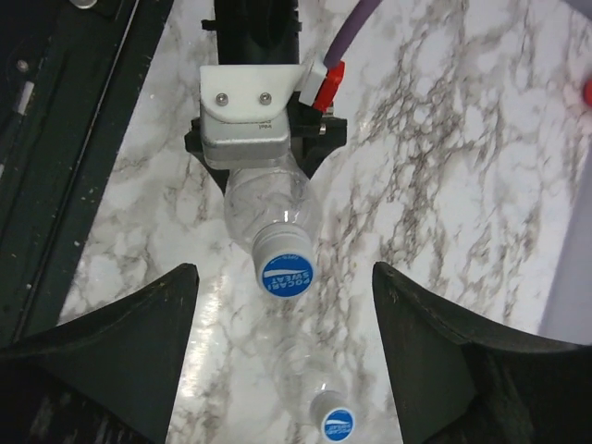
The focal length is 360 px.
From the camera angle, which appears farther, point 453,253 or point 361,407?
point 453,253

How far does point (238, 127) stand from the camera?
168 mm

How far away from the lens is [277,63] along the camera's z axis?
235mm

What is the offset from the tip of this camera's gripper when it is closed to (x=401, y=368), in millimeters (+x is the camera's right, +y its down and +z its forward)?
(37, 23, -42)

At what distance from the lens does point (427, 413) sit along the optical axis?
3.37 inches

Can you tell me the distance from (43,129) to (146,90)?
119 mm

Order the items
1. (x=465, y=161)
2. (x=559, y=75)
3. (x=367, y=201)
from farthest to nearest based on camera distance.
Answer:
(x=559, y=75), (x=465, y=161), (x=367, y=201)

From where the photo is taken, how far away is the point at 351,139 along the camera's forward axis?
501mm

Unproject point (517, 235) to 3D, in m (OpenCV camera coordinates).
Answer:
(0.363, 0.019, 0.597)

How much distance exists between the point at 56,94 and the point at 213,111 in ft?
1.104

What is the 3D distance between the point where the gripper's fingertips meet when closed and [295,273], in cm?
2.3

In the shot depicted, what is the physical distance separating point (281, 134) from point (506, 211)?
1.783 ft

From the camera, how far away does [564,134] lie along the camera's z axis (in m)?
0.619

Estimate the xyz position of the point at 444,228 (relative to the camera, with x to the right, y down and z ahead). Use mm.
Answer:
(223, 6, 553)

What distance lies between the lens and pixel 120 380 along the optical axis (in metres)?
0.086

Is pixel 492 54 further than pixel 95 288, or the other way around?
pixel 492 54

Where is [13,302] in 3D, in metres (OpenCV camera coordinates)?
(-0.312, 0.086, 0.393)

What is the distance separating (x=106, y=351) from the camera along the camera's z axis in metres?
0.081

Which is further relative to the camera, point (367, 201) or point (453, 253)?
point (453, 253)

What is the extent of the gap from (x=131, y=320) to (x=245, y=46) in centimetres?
19.4

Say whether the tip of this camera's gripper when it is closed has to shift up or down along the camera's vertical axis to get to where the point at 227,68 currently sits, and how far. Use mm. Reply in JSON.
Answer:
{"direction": "up", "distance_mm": 94}

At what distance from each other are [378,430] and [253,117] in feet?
1.737

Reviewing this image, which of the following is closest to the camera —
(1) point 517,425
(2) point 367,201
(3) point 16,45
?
(1) point 517,425

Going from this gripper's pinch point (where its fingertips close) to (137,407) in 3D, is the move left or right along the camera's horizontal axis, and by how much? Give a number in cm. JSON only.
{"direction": "left", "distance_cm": 3.6}

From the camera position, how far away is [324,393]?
11.96 inches

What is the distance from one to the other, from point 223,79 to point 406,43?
443 mm

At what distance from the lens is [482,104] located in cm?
56.5
